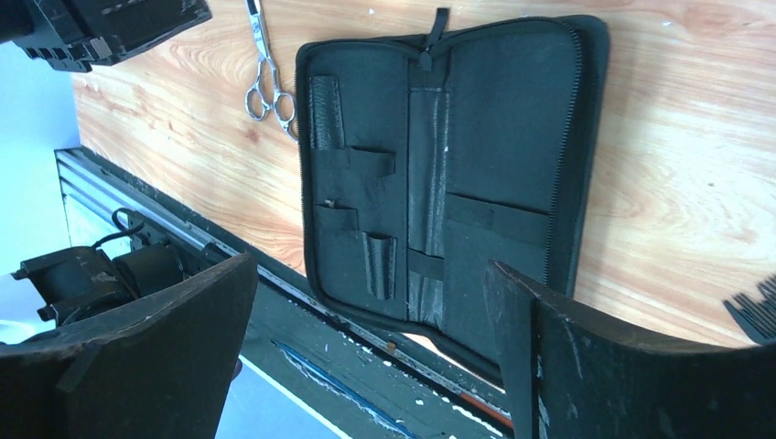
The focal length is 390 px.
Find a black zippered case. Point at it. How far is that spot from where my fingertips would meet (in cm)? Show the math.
Where the fingertips would meet: pixel (368, 264), depth ≈ 14.9 cm
Black zippered case: pixel (448, 116), depth ≈ 25.0 cm
Forward = object depth - fingertip depth = 25.0 - 14.9 = 10.1 cm
Right of the fingertips ≈ 4.7 cm
Down from the fingertips ≈ -8.2 cm
Distance = √(forward² + right² + down²) = √(10.1² + 4.7² + (-8.2)²) = 13.8 cm
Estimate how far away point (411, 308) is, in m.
0.313
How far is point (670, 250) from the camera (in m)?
0.215
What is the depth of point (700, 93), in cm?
19.0
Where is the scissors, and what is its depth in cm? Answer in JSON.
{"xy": [270, 105], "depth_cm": 34.0}
